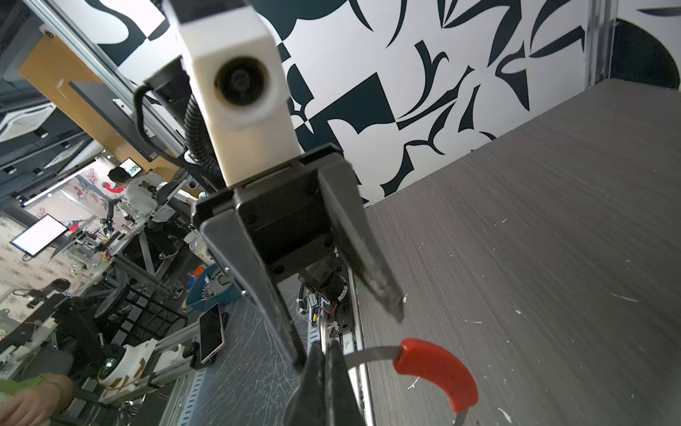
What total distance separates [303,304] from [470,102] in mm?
670

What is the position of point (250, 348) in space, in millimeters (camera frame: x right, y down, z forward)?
(-188, 316, 607)

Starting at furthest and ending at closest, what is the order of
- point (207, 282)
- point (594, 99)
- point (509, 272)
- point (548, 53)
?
point (207, 282) → point (548, 53) → point (594, 99) → point (509, 272)

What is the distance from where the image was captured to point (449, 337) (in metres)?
0.391

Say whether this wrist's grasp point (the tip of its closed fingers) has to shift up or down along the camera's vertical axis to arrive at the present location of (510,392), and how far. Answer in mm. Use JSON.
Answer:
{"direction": "down", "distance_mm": 167}

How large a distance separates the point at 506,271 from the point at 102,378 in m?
1.112

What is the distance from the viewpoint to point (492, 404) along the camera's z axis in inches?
12.34

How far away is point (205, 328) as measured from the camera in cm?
71.9

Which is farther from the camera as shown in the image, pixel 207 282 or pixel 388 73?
pixel 207 282

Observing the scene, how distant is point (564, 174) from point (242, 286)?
62.9 cm

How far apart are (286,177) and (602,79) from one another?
2.935ft

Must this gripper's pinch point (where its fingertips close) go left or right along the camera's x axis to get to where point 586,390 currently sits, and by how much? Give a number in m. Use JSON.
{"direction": "right", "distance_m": 0.310}

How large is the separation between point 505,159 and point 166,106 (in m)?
0.676

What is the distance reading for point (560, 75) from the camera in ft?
2.009

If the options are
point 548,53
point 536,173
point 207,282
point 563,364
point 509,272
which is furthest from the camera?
point 207,282

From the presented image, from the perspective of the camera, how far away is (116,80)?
0.572 meters

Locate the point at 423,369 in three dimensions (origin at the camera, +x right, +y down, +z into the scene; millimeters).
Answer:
(43, 63, 103)

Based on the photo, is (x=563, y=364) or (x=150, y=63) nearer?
(x=563, y=364)

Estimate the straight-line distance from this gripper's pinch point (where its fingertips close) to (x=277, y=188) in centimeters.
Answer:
8.3

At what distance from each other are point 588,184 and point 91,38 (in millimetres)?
1058

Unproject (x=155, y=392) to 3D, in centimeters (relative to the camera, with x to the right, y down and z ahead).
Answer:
(-50.9, 49.9, 71.5)

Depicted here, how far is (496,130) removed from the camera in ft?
2.260

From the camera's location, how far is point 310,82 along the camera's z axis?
1.987ft

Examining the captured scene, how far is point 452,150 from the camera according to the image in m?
0.719

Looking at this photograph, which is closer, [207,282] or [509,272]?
[509,272]

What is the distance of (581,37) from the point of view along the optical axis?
0.569 meters

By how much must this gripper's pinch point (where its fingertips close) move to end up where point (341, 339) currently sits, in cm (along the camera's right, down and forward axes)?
(3.5, 18.9, 39.7)
